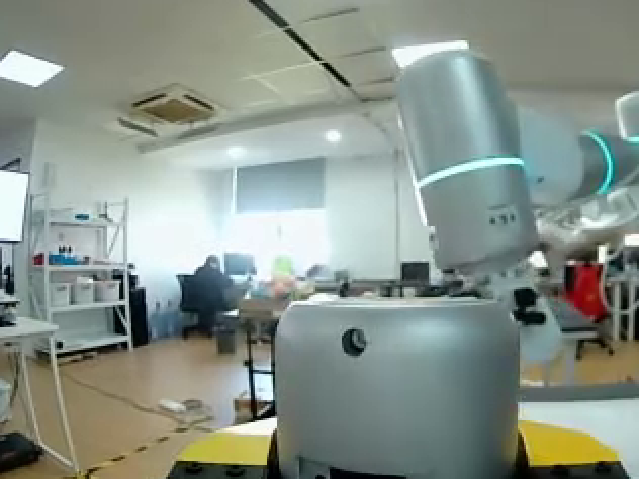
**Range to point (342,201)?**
I'd say 5263 mm.

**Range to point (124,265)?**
I'd say 4731 mm.

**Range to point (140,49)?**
I'd say 2903 mm.

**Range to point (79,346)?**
I'd say 4001 mm.

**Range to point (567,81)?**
I'd say 3234 mm.

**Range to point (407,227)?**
I'd say 4973 mm.

